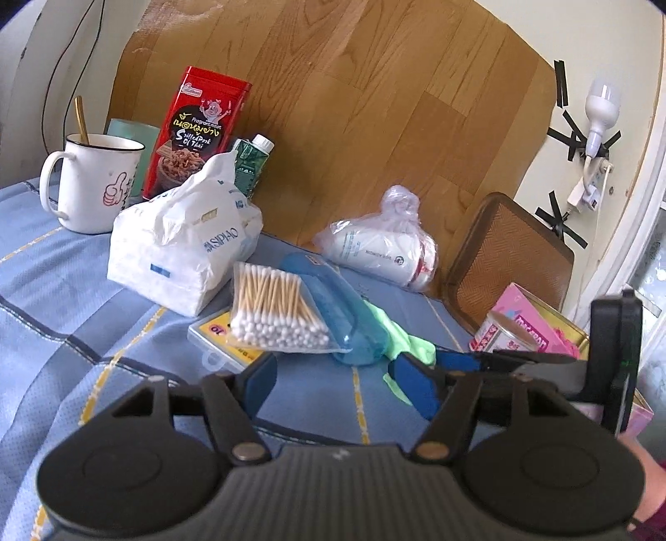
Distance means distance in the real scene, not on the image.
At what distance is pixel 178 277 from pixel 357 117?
0.383 m

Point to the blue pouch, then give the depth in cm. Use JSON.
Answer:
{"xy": [341, 312], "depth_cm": 24.9}

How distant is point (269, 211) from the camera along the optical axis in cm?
48.8

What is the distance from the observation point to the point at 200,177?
0.671ft

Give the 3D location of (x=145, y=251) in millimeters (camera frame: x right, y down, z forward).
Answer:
(-134, -22, 179)

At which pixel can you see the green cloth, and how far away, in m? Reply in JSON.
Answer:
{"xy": [399, 339], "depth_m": 0.246}

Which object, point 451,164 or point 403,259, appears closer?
point 403,259

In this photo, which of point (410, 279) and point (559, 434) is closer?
point (559, 434)

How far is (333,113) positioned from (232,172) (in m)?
0.243

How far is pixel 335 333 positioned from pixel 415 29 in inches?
19.19

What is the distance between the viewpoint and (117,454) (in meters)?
0.047

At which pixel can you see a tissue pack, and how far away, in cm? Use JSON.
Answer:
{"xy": [183, 254], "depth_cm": 18.4}

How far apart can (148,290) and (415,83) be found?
1.553 ft

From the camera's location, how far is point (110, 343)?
0.465ft

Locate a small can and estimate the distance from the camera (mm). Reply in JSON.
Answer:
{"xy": [506, 335], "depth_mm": 319}

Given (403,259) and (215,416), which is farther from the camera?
(403,259)

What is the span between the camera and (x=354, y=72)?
0.400m

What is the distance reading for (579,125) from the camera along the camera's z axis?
460mm

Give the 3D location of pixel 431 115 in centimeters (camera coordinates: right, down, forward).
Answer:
(14.8, -27.7, 44.1)

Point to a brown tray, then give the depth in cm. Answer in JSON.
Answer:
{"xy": [508, 266], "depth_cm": 53.7}

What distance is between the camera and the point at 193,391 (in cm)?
8.3

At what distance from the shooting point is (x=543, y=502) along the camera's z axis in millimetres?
37
